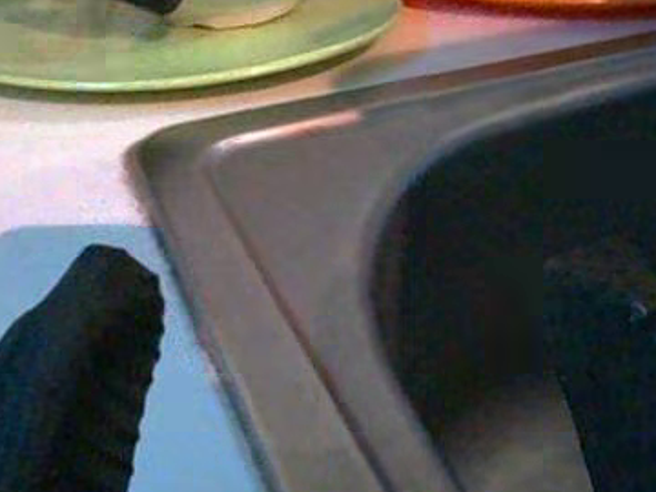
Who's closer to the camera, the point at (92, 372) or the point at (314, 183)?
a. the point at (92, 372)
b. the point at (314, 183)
a.
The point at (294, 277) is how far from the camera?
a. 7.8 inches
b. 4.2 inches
a.
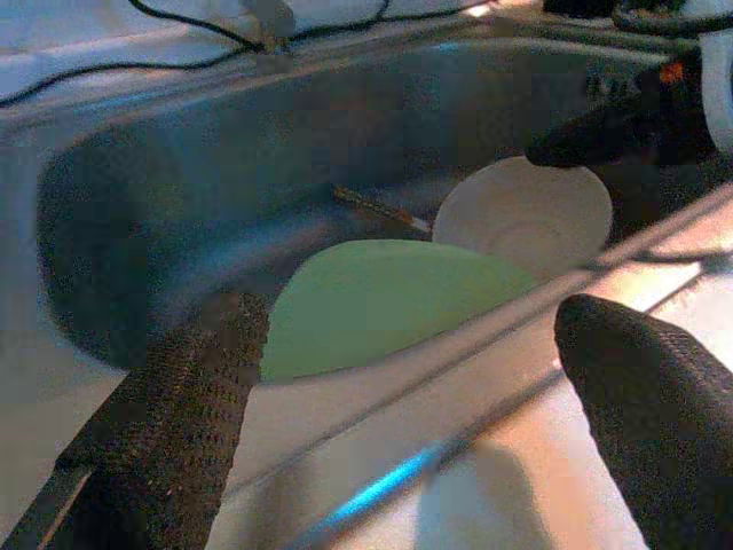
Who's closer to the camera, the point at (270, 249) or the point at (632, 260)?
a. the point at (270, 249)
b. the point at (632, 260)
b.
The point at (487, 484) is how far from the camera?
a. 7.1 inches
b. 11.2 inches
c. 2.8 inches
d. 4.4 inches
d.
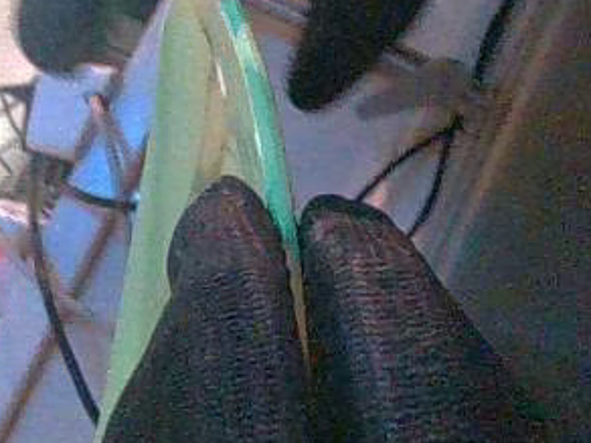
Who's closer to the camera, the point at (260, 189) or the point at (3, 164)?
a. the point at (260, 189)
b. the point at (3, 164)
a.
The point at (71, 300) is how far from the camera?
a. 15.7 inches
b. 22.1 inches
b.
